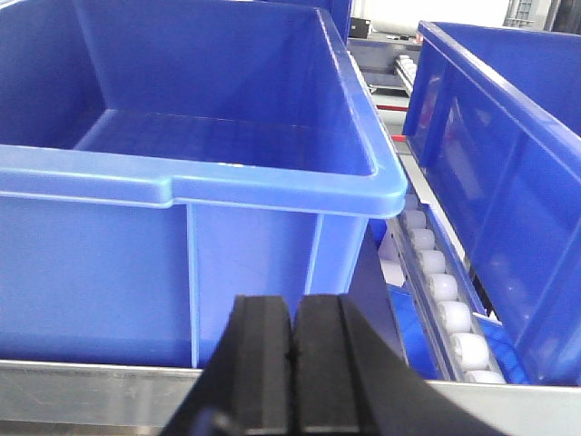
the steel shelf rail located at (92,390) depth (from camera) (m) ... 0.30
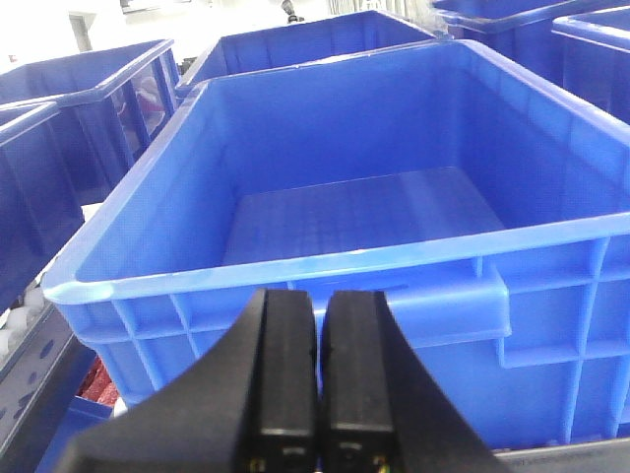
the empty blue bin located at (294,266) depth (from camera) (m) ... 0.22
